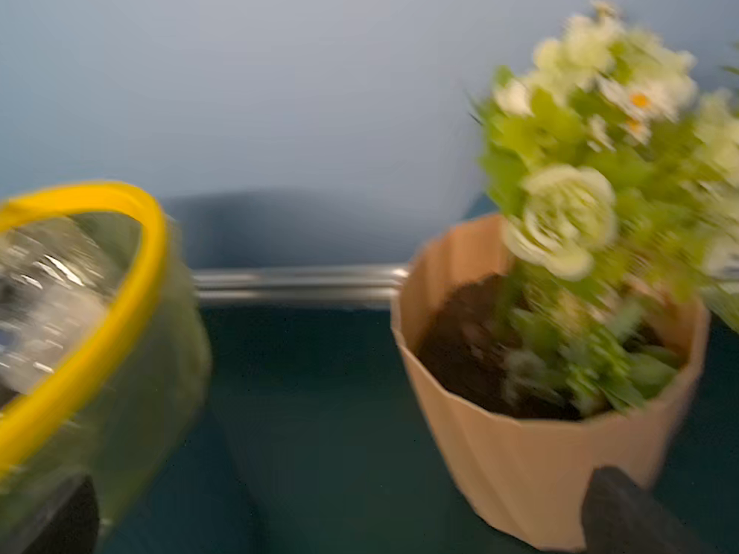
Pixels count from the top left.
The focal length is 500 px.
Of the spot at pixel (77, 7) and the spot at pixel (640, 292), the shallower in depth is the spot at pixel (640, 292).
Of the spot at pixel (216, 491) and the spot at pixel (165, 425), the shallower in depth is the spot at pixel (165, 425).
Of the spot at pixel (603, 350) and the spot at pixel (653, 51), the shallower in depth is the spot at pixel (653, 51).
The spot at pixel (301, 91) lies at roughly forty-eight centimetres from the camera.
